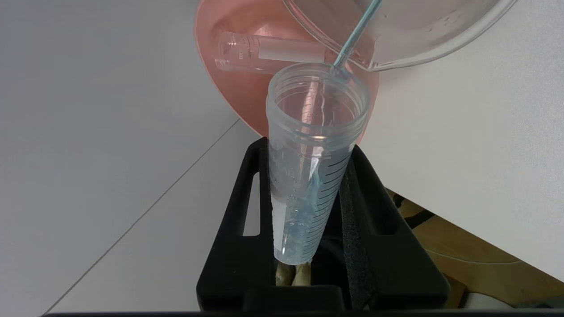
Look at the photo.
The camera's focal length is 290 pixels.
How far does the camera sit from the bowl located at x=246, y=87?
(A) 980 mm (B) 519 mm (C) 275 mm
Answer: (C)
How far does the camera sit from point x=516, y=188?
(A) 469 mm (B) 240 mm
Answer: (B)
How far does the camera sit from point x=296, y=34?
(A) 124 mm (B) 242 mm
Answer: (B)
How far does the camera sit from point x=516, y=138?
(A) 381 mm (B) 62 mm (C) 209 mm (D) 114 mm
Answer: (C)
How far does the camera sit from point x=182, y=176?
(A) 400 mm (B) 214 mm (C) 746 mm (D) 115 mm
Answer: (A)
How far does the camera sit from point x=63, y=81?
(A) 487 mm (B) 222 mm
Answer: (B)
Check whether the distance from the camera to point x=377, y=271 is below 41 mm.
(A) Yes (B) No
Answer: (B)
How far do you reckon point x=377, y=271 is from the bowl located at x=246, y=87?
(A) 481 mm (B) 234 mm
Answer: (B)
